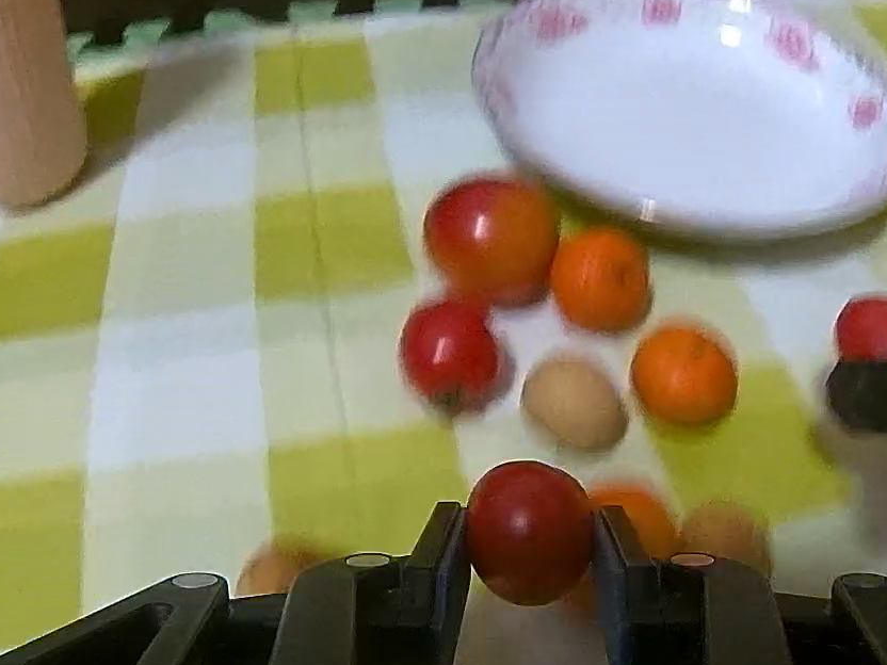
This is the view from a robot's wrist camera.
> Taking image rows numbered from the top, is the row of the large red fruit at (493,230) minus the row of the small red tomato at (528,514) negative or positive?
negative
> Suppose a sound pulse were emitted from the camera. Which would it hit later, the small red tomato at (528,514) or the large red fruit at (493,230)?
the large red fruit
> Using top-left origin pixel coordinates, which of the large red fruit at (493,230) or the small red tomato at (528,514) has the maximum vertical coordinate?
the small red tomato
